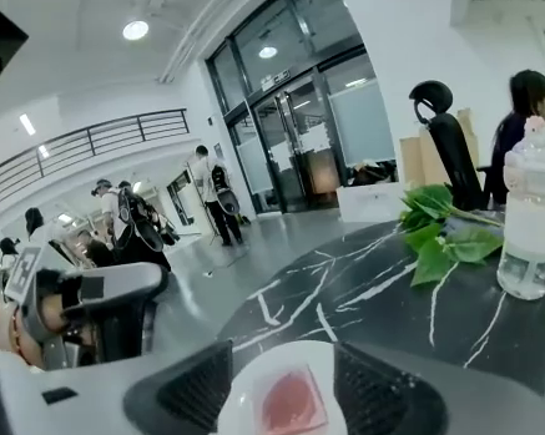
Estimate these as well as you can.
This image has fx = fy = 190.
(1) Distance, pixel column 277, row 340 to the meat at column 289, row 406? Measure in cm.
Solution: The distance is about 9.4 cm.
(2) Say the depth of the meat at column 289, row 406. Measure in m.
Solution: I'd estimate 0.118 m.
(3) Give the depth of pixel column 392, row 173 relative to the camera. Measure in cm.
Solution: I'd say 273.9 cm.
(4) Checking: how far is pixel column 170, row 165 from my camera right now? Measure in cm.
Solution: About 533.4 cm from the camera.
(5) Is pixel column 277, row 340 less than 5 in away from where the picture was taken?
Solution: No
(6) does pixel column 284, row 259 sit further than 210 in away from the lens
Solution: No
